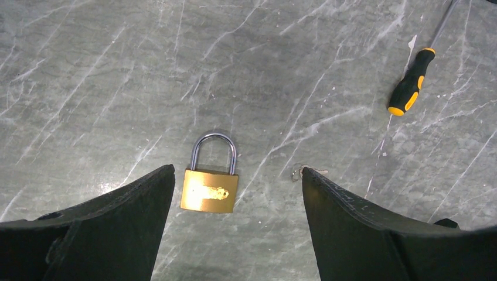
1. With left and right reversed by mistake, which of the brass padlock or the black-and-yellow handle would be picked as 'the one on the left'?
the black-and-yellow handle
2. From the camera's viewpoint, on which side of the black-and-yellow handle is the brass padlock located: right or left?
left
3. Reading the photo as a north-up map, which of the brass padlock or the black-and-yellow handle would you reach first when walking in from its southern edge?
the brass padlock
4. Starting a slow upward pan at the bottom of the picture, which would a viewer see before the other: the brass padlock or the black-and-yellow handle?
the brass padlock
